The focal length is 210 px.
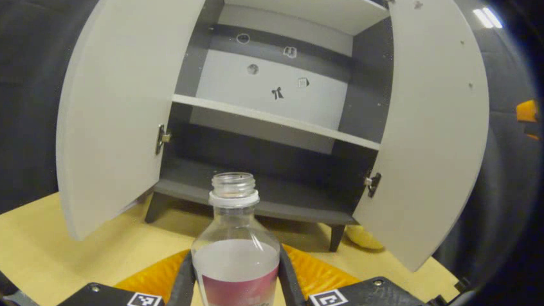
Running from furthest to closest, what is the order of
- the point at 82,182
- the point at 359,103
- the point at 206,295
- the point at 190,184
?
the point at 359,103 > the point at 190,184 > the point at 82,182 > the point at 206,295

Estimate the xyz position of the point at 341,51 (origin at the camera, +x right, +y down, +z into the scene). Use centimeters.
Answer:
(27.9, -41.5, 64.8)

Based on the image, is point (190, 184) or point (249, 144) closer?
point (190, 184)

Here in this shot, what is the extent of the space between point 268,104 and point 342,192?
1.278 feet

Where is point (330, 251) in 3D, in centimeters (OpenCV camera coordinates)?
(16.9, 29.2, 48.0)

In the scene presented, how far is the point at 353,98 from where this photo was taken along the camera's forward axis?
631mm

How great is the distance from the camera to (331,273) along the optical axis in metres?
0.104

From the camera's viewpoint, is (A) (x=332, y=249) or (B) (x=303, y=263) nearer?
(B) (x=303, y=263)

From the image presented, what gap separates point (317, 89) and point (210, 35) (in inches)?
16.11

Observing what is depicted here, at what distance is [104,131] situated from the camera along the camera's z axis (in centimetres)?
17.6

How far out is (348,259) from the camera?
0.450 meters

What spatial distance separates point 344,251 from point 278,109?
537mm

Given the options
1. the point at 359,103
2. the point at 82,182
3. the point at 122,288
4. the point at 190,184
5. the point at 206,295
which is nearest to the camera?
the point at 122,288

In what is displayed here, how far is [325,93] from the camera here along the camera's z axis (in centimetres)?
68.1

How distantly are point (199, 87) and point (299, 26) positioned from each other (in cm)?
44.4

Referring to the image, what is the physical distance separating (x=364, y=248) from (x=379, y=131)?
1.235 ft

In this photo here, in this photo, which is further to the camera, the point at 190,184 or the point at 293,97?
the point at 293,97

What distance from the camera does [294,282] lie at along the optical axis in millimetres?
98

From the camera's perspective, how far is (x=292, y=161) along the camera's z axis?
674 mm

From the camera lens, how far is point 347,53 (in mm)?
652

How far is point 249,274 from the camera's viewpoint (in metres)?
0.107

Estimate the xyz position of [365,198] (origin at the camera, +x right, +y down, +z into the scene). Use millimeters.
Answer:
(229, 123, 449)
